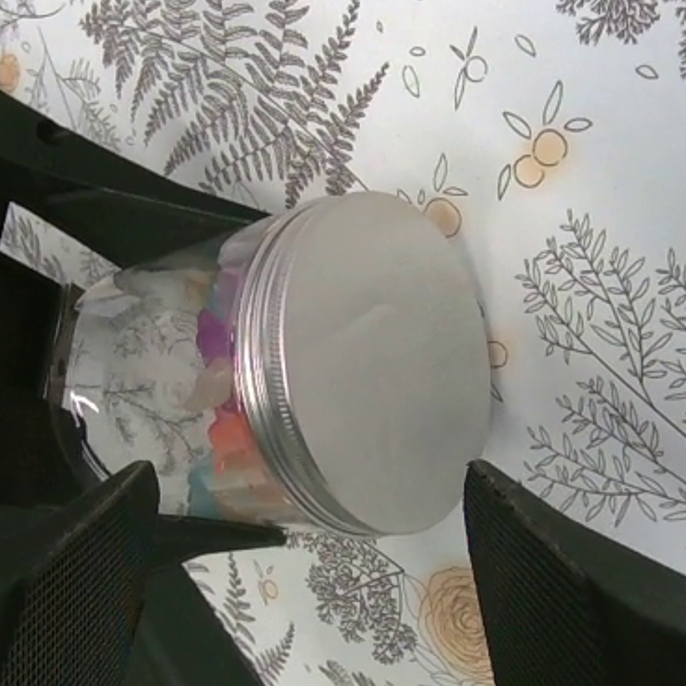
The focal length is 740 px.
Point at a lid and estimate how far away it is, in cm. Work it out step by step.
Position in the image: (362, 349)
Endpoints: (363, 194), (363, 534)
Size in the image = 534 - 194 = 340 px
Physical size ≈ 7.9 cm
Distance = focal length · physical size / size in the image = 740 · 7.9 / 340 = 17.2 cm
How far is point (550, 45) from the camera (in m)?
0.188
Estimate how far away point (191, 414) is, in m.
0.178
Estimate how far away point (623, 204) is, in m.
0.183
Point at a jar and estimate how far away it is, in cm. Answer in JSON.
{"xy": [291, 364], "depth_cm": 15.0}
